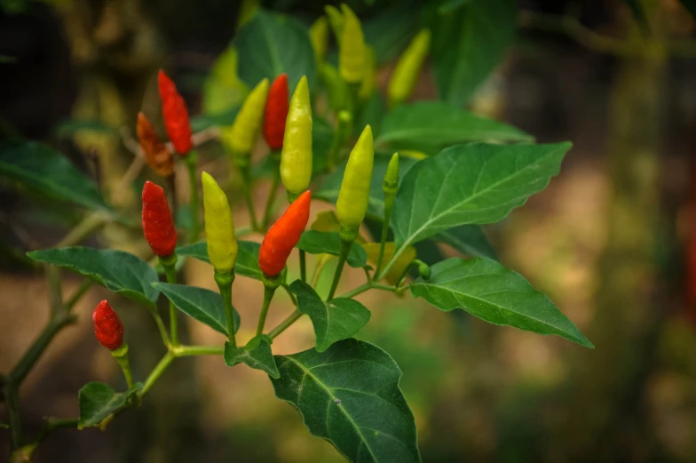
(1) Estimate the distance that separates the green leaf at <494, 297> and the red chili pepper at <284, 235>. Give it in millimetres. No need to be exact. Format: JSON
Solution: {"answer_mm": 58}
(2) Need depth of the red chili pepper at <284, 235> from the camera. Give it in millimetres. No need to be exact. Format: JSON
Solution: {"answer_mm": 240}
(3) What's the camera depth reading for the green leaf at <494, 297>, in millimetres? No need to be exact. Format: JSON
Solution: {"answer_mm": 249}
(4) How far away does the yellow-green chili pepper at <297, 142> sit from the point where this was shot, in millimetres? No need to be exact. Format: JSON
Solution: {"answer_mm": 254}
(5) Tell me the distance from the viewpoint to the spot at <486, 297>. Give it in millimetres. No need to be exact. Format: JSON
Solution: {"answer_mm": 250}
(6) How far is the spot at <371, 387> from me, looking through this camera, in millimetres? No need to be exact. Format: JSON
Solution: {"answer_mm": 244}
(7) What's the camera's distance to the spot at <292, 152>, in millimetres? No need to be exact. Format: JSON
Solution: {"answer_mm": 256}
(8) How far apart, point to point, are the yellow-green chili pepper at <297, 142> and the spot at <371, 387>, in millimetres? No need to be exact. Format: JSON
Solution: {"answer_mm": 69}
